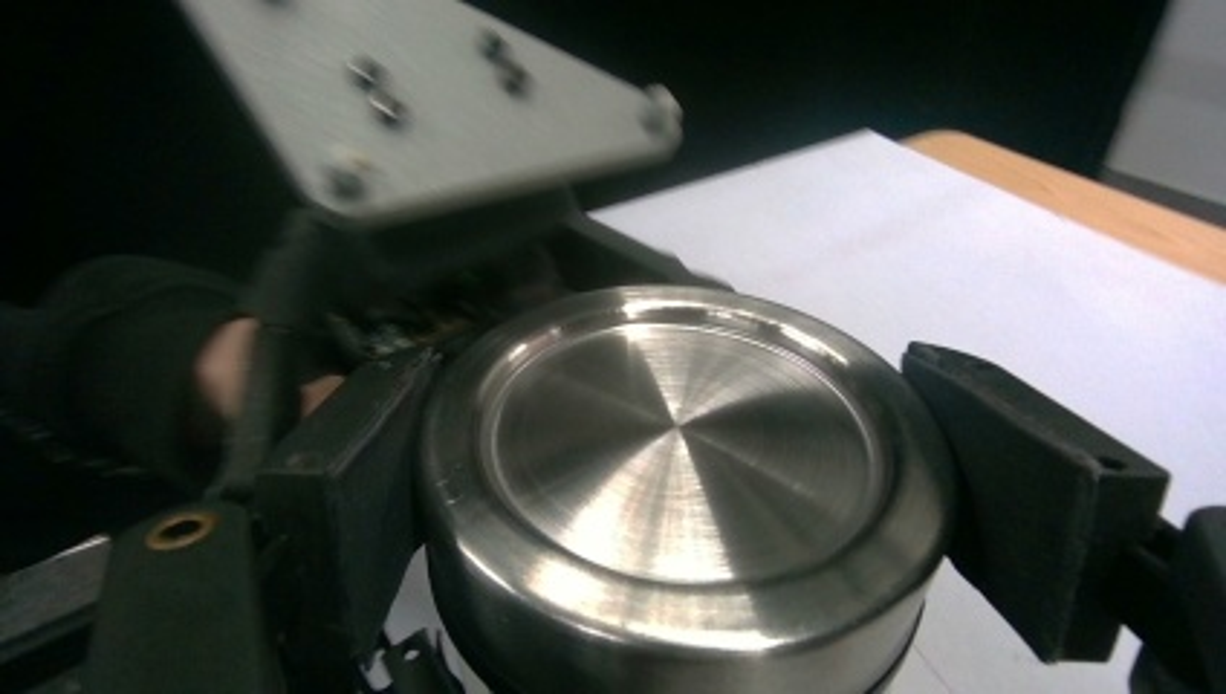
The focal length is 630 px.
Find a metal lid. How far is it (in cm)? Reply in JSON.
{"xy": [686, 498], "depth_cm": 7.6}
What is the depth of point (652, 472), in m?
0.079
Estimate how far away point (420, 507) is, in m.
0.078
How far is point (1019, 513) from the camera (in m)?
0.073
